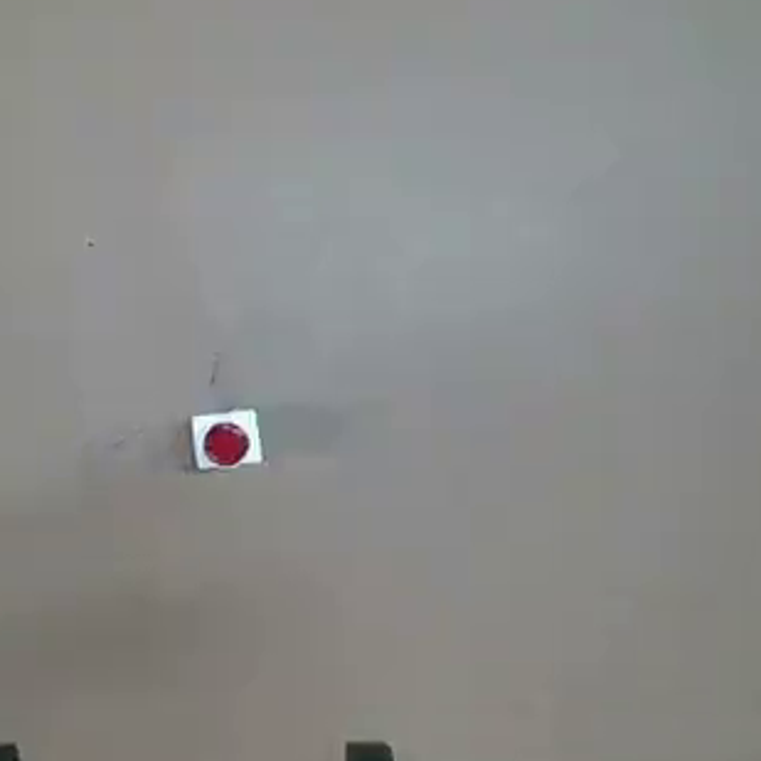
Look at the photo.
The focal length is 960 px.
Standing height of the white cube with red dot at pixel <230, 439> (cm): 8.0
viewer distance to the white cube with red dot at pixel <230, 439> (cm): 51.3
